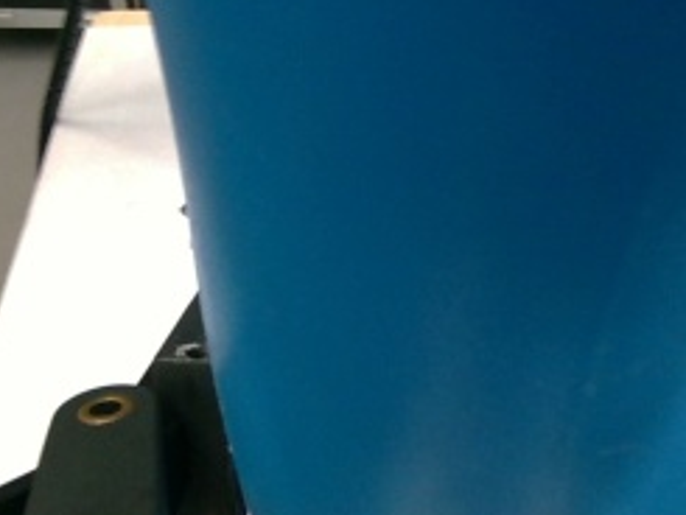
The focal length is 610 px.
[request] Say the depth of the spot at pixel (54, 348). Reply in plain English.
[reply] From where the picture was taken, the spot at pixel (54, 348) is about 0.30 m away.
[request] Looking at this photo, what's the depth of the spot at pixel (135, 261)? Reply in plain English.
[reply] The estimated depth of the spot at pixel (135, 261) from the camera is 0.35 m.
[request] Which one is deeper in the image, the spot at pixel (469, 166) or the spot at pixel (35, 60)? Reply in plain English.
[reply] Looking at the spot at pixel (35, 60) and the spot at pixel (469, 166), the one further back is the spot at pixel (35, 60).
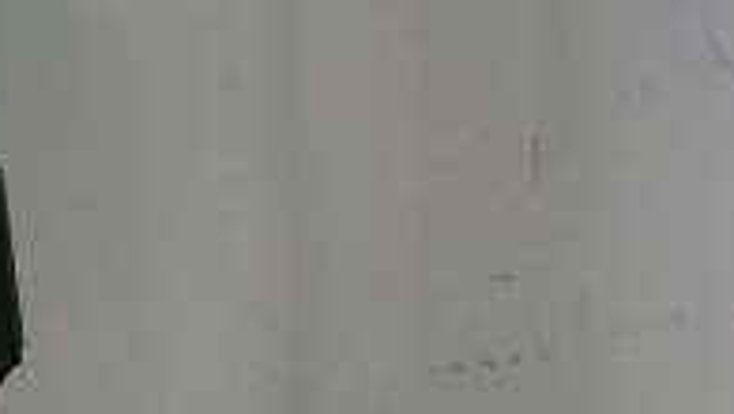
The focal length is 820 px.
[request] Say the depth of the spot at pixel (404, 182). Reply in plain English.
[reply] From where the picture was taken, the spot at pixel (404, 182) is about 0.26 m away.
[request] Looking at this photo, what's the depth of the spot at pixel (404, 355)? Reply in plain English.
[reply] The estimated depth of the spot at pixel (404, 355) from the camera is 0.26 m.
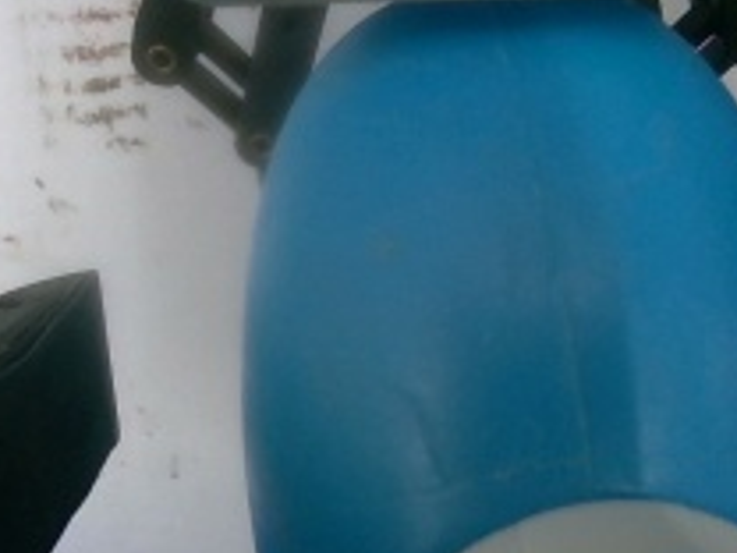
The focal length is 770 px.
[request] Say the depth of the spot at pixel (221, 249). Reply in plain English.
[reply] From where the picture was taken, the spot at pixel (221, 249) is about 0.29 m away.
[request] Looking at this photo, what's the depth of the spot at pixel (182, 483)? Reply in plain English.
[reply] The estimated depth of the spot at pixel (182, 483) from the camera is 0.32 m.
